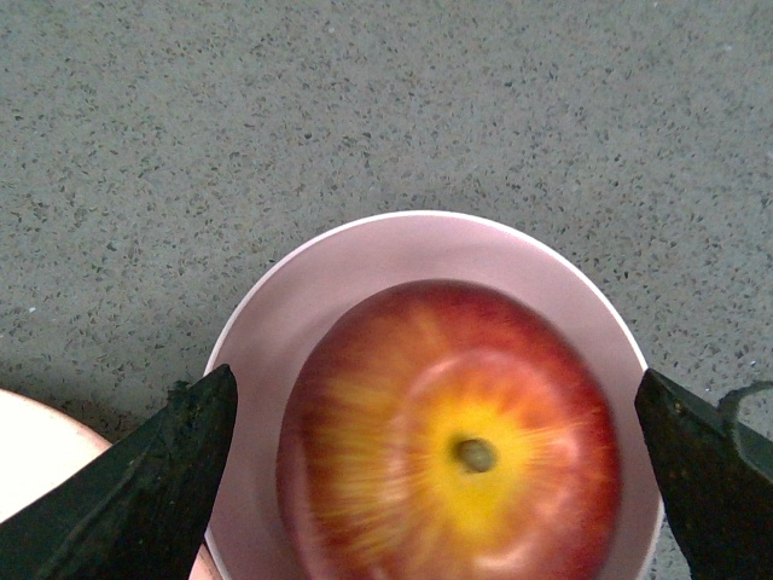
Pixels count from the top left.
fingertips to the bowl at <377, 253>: 0.055 m
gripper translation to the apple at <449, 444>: Right 0.002 m, down 0.001 m, back 0.015 m
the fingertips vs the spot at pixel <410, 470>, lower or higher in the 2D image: Higher
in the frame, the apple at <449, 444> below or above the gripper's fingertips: Below
